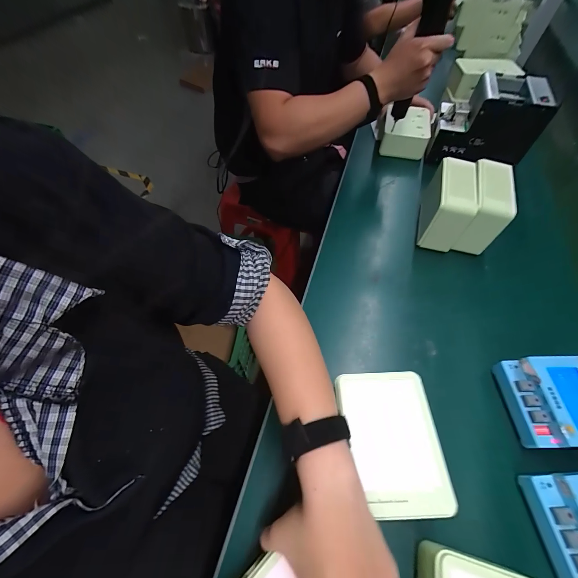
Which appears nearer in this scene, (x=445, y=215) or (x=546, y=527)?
(x=546, y=527)

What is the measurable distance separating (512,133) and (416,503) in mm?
701

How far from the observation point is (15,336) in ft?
0.415

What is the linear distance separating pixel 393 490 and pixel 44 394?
307 millimetres

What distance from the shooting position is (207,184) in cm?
102.9

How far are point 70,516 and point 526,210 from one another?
74.1 centimetres

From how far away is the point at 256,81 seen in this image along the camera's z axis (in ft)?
1.842

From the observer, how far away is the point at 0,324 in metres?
0.123

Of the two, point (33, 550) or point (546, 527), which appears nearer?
point (33, 550)

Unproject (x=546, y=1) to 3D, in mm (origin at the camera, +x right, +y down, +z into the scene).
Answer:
(760, -851, 804)

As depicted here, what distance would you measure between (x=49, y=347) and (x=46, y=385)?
0.065 feet

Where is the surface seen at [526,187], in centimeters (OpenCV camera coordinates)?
(46.9, -20.1, 53.8)

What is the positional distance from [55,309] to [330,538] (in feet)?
0.806

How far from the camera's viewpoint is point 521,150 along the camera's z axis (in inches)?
23.12

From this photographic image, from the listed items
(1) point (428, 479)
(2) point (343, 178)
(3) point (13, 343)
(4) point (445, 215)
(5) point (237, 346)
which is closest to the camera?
(3) point (13, 343)

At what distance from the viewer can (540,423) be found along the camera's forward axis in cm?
32.4

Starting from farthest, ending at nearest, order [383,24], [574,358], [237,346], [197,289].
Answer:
[383,24] → [237,346] → [574,358] → [197,289]

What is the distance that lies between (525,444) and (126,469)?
1.398 feet

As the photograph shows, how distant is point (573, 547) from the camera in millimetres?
265

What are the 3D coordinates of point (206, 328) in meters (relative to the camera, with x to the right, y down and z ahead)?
(-0.212, 0.101, 0.699)

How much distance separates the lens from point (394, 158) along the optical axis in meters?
0.678

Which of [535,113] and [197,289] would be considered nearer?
[197,289]

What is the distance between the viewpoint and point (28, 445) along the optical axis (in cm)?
13.7
